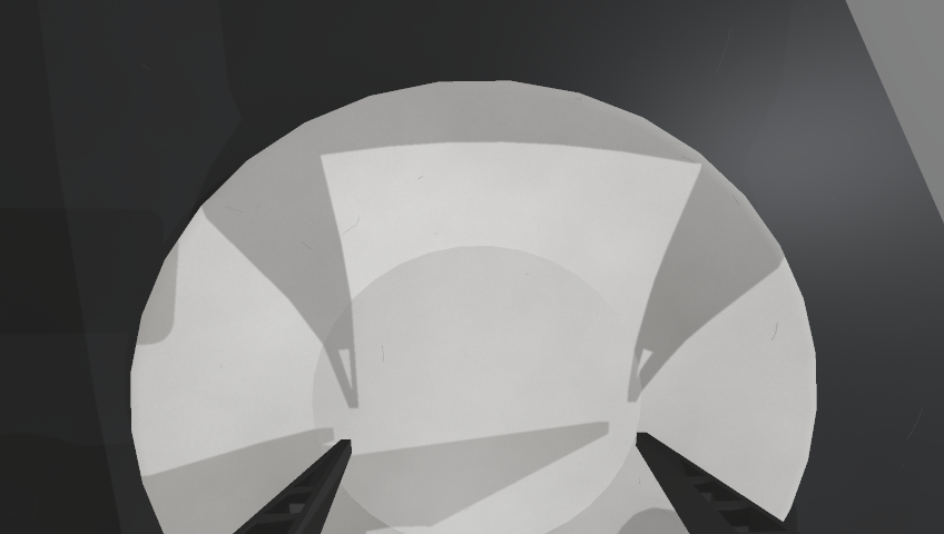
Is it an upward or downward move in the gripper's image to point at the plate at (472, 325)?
up
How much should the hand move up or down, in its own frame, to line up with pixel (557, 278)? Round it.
up by 6cm
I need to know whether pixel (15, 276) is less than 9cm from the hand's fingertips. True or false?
false
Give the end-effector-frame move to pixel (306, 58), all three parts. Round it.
left by 6cm, then up by 13cm, then forward by 2cm
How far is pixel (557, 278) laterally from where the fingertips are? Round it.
right by 2cm
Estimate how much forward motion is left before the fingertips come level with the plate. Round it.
1cm
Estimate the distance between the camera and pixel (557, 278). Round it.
12cm
